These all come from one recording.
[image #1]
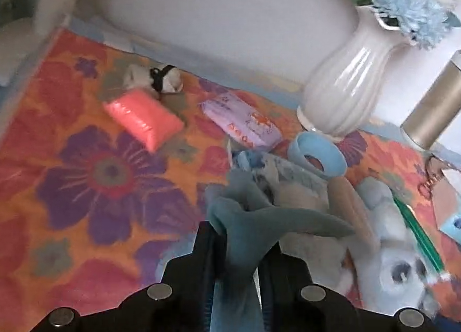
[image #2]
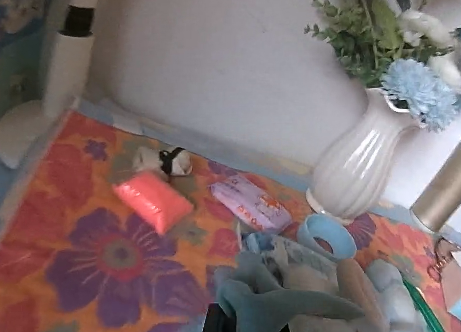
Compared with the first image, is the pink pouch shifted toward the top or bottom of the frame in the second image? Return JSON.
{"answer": "bottom"}

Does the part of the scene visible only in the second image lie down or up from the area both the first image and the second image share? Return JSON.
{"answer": "up"}

